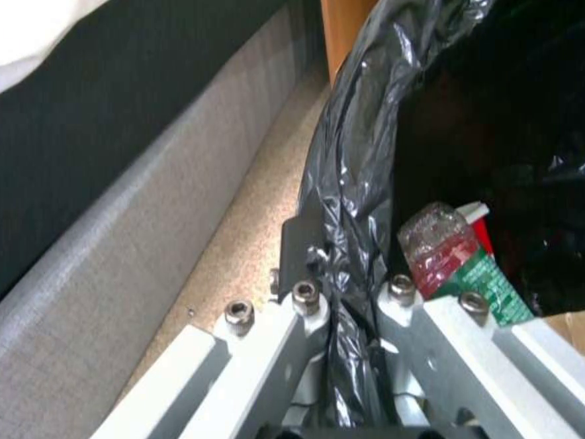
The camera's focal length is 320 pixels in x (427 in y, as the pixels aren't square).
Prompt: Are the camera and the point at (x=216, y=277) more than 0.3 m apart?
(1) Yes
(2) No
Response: 1

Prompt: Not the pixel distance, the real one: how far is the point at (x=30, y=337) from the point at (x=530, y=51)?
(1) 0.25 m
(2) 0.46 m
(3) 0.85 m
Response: 2

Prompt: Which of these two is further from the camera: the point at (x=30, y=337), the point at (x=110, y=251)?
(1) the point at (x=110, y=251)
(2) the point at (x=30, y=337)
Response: 1

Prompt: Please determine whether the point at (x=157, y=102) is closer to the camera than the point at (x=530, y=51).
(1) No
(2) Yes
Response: 1

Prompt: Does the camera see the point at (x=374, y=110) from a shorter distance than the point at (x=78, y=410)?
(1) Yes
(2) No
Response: 1

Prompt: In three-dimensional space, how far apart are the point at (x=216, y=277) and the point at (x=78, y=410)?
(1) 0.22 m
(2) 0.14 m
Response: 1

